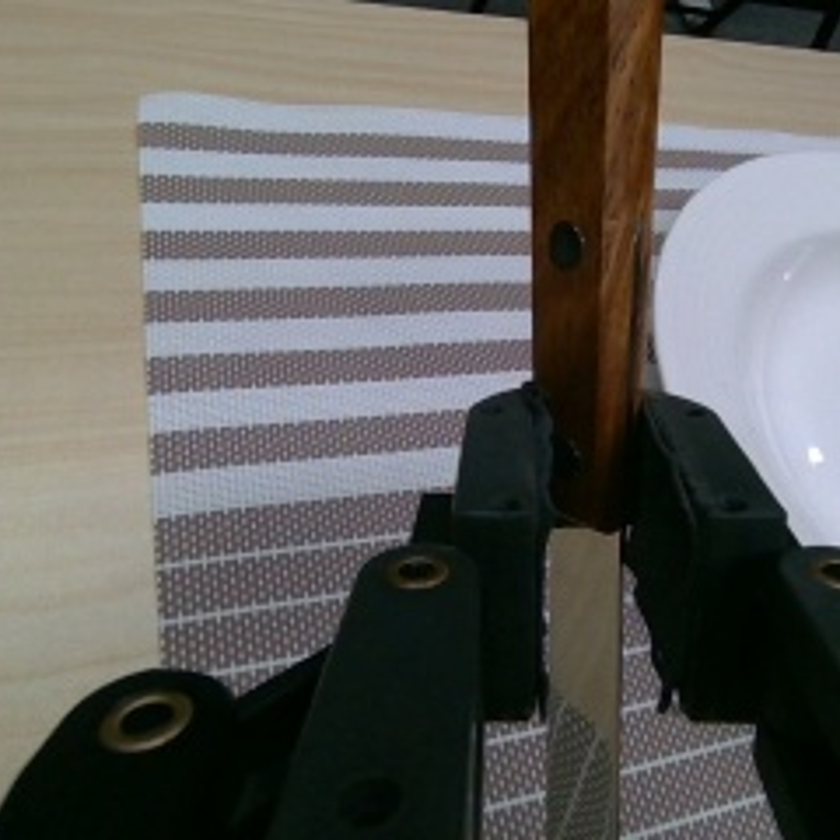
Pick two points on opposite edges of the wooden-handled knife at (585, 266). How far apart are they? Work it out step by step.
True size ≈ 1.4 cm
Endpoints: (533, 266), (649, 266)
Size in the image = 649 - 533 = 116 px
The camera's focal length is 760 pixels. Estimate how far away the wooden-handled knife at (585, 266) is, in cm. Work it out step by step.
Depth = focal length · true size / size in the image = 760 · 1.4 / 116 = 9.2 cm
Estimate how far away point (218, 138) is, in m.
0.243
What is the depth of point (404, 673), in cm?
5.8
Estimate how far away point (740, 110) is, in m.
0.334
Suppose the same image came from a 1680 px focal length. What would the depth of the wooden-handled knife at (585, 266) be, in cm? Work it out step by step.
Depth = focal length · true size / size in the image = 1680 · 1.4 / 116 = 20.3 cm
